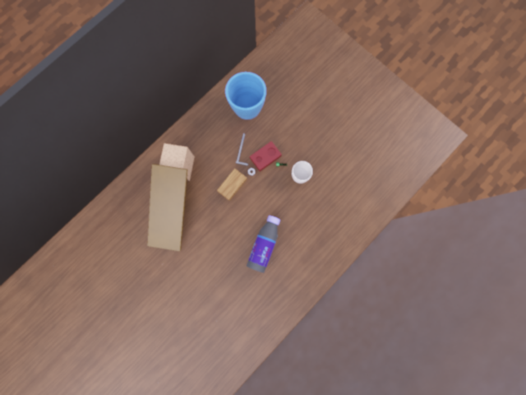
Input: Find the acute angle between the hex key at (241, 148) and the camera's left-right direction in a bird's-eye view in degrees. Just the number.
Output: 78
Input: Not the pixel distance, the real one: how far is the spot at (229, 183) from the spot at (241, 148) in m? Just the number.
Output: 0.10
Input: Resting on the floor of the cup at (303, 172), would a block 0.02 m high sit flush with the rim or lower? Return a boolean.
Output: true
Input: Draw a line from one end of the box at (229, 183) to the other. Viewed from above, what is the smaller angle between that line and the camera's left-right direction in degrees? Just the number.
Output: 52
